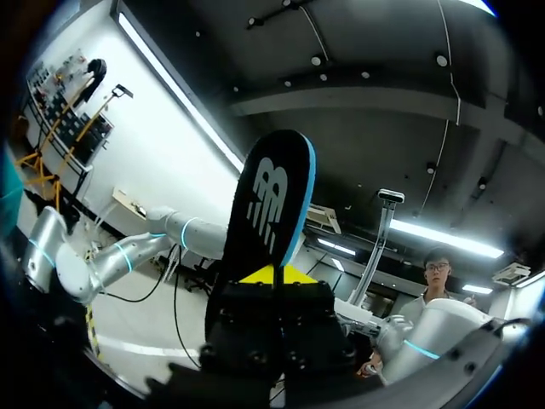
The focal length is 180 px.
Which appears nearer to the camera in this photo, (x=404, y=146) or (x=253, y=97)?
(x=404, y=146)

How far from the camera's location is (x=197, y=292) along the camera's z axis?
269.4 centimetres

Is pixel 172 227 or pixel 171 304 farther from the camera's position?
pixel 171 304

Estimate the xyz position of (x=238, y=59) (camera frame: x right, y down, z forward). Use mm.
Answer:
(-591, -2180, 2088)

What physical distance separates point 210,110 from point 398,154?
309.6 cm

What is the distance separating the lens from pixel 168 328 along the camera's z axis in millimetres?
1276

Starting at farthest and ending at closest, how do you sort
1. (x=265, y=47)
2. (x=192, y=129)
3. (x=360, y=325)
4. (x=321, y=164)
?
(x=321, y=164) > (x=192, y=129) > (x=265, y=47) > (x=360, y=325)

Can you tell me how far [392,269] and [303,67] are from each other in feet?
18.604

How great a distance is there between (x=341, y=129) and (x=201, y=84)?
7.885 feet

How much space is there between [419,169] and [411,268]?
388.5 centimetres

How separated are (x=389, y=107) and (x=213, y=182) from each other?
3159mm

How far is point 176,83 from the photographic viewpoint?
2014 millimetres

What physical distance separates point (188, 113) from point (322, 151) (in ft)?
8.203

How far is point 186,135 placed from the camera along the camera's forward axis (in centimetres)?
271.2

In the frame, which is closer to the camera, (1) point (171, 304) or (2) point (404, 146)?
(1) point (171, 304)

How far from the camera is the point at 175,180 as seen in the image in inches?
109.06

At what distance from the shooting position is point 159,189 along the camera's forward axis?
257.0 centimetres

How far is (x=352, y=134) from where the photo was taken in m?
2.381

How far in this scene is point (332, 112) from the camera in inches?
89.26

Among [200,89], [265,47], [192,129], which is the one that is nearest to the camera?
[265,47]

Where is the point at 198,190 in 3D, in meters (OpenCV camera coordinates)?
(-1.461, -0.194, 3.168)

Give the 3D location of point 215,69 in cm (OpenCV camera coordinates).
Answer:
(-109.4, -234.2, 243.7)

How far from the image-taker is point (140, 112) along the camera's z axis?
1.947m
